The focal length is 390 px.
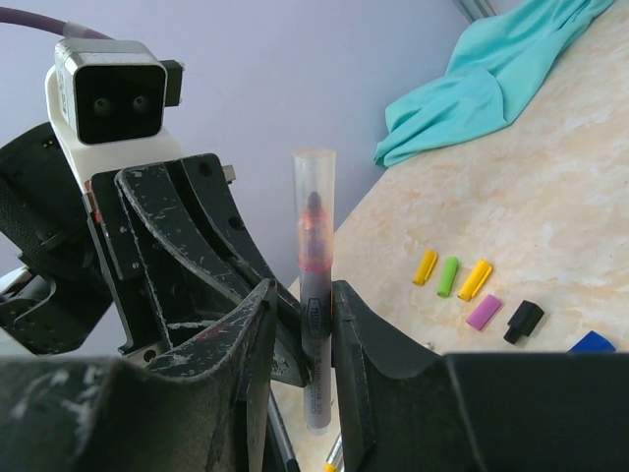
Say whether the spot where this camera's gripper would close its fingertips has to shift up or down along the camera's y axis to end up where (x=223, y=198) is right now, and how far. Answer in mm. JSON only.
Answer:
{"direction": "up", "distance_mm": 41}

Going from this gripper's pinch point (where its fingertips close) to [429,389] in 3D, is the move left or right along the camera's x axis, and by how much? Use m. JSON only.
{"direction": "right", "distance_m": 0.016}

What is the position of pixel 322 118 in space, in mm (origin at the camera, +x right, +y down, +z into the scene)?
(15, -217, 692)

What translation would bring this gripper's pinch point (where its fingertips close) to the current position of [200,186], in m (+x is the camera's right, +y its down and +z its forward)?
(-0.052, -0.046, 0.039)

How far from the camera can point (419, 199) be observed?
0.525 metres

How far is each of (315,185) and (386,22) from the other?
70.3 centimetres

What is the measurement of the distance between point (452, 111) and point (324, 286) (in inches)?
20.26

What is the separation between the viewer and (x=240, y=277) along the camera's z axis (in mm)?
166

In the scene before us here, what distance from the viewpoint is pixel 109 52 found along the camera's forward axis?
17.0 cm

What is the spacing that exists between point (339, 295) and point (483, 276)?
26.1 centimetres

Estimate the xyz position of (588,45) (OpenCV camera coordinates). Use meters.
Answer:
(0.331, -0.234, 0.460)

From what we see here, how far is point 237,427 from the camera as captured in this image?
75mm

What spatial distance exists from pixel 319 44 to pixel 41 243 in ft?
1.899

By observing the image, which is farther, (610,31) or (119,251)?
(610,31)

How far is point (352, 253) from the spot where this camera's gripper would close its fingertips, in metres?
0.423

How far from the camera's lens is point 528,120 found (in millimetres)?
452

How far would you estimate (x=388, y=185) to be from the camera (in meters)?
0.624

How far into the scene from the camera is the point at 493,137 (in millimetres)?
484

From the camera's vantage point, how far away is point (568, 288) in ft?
0.922

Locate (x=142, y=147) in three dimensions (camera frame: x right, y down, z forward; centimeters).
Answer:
(-8.9, -4.7, 19.8)

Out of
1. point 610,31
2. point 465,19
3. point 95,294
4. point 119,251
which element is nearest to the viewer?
point 119,251

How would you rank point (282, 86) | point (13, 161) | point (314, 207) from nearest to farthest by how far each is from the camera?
point (314, 207) → point (13, 161) → point (282, 86)

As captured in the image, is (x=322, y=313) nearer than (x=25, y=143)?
Yes

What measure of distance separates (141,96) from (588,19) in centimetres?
55.8

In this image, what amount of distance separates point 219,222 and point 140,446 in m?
0.149

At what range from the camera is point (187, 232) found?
17.2 cm

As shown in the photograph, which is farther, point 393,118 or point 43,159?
point 393,118
